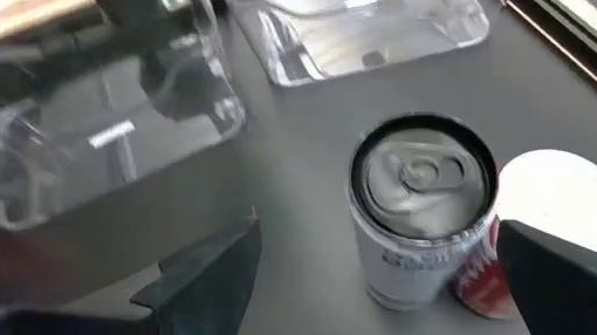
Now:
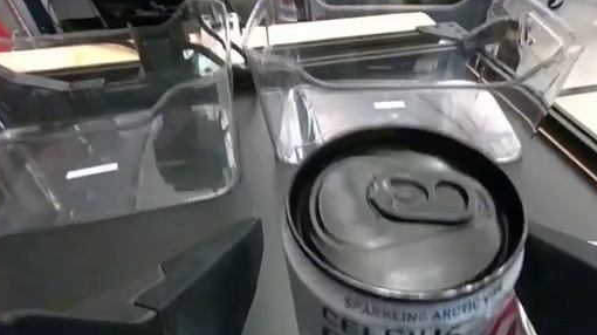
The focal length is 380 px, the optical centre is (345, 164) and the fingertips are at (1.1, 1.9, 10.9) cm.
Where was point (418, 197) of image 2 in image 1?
[432, 173]
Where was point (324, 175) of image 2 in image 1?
[368, 161]
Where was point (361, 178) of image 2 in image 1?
[393, 165]
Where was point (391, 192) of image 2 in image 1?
[415, 174]
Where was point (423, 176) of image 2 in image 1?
[432, 155]
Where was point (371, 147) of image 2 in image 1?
[393, 130]
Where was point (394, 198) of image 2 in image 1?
[418, 178]
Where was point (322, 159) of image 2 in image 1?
[364, 149]
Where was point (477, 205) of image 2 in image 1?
[469, 172]
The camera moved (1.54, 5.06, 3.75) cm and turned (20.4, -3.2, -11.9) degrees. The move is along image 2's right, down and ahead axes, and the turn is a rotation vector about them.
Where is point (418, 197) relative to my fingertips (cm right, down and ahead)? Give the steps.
In image 1: (432, 173)
Lens distortion: small
Without the rotation = (432, 173) rotated by (-20.4, 3.2, 11.9) degrees = (444, 339)
Disparity in y = 339 - 197 = 142 px
Pixels from centre = 339 - 164 = 175 px
Depth = (focal length · move down - pixels from centre · move ahead) / disparity = (380 · 5.06 - 175 · 3.75) / 142 = (1922.8 - 656.25) / 142 = 1266.55 / 142 = 8.9 cm
Right of the camera = (x - centre x) · depth / focal length = (418 - 345) · 8.9 / 380 = 1.7 cm
Down from the camera = (y - centre y) · depth / focal length = (197 - 164) · 8.9 / 380 = 0.8 cm
From the fingertips = (right, down, depth) - fingertips = (1.7, 0.8, 8.9) - (1.1, 1.9, 10.9) = (0.6, -1.1, -2.0) cm
If I closed now, would that point be between the fingertips? maybe
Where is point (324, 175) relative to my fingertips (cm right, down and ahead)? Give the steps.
In image 1: (368, 161)
Lens distortion: small
Without the rotation = (368, 161) rotated by (-20.4, 3.2, 11.9) degrees = (377, 309)
Disparity in y = 309 - 175 = 134 px
Pixels from centre = 309 - 164 = 145 px
Depth = (focal length · move down - pixels from centre · move ahead) / disparity = (380 · 5.06 - 145 · 3.75) / 134 = (1922.8 - 543.75) / 134 = 1379.05 / 134 = 10.3 cm
Right of the camera = (x - centre x) · depth / focal length = (324 - 345) · 10.3 / 380 = -0.6 cm
Down from the camera = (y - centre y) · depth / focal length = (175 - 164) · 10.3 / 380 = 0.3 cm
From the fingertips = (right, down, depth) - fingertips = (-0.6, 0.3, 10.3) - (1.1, 1.9, 10.9) = (-1.7, -1.6, -0.6) cm
If I closed now, would that point be between the fingertips? maybe
